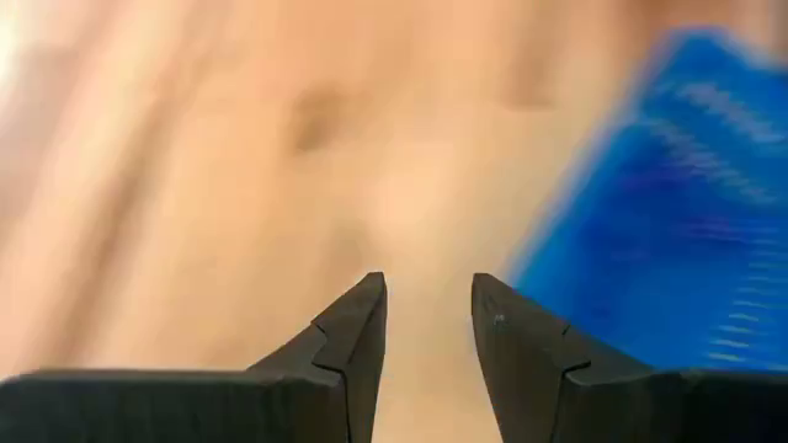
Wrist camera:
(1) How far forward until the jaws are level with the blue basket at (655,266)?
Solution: roughly 0.082 meters
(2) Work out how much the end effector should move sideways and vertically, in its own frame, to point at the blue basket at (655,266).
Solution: 0.118 meters to the right and 0.031 meters down
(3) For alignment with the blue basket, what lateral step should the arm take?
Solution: 0.118 meters to the right
